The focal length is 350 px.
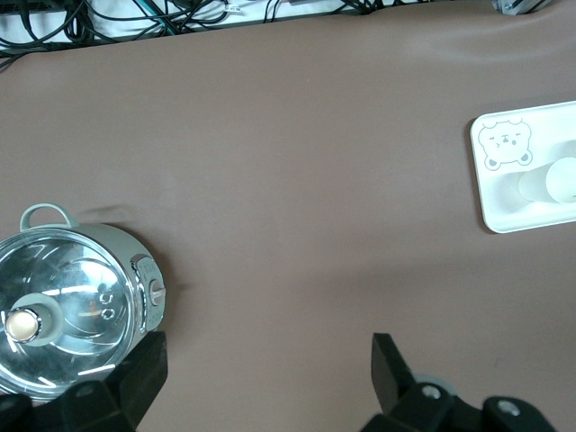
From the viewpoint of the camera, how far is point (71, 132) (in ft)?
2.034

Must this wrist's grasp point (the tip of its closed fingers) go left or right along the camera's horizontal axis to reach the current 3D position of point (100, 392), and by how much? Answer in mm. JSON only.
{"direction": "left", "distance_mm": 48}

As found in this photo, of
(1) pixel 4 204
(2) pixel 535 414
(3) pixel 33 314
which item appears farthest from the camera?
(1) pixel 4 204

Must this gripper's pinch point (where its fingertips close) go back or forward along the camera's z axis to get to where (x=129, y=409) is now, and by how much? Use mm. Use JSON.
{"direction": "back", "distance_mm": 48}

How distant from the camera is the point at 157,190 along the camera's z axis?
62.5 centimetres

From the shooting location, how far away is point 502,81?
2.130 feet

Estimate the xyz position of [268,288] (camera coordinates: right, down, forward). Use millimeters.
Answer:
(-40, 124, 632)

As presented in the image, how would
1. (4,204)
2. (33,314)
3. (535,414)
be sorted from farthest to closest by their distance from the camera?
(4,204)
(33,314)
(535,414)

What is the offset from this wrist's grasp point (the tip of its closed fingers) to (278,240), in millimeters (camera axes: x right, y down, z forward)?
(-12, -25, 469)

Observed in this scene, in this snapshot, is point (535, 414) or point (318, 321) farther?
point (318, 321)

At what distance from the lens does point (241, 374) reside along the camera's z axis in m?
0.629

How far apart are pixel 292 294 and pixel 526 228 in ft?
1.489

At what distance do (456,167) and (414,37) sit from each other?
0.255m

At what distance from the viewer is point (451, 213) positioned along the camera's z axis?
645 mm

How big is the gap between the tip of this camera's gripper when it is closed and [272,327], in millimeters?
487

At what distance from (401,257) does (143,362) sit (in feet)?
1.886

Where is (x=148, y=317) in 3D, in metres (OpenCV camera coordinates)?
(-0.216, 0.147, 0.524)

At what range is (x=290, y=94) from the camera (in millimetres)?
635

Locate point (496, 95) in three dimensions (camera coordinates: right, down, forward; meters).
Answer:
(0.385, -0.233, 0.649)

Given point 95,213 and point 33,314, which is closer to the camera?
point 33,314

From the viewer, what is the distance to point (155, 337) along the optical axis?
0.143 meters

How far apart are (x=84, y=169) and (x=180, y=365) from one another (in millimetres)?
393

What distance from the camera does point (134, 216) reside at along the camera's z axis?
24.57 inches

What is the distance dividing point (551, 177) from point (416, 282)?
0.909 ft

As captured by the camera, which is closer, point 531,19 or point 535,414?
point 535,414

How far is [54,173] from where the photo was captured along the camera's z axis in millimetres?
619

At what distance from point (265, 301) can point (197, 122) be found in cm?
34.5
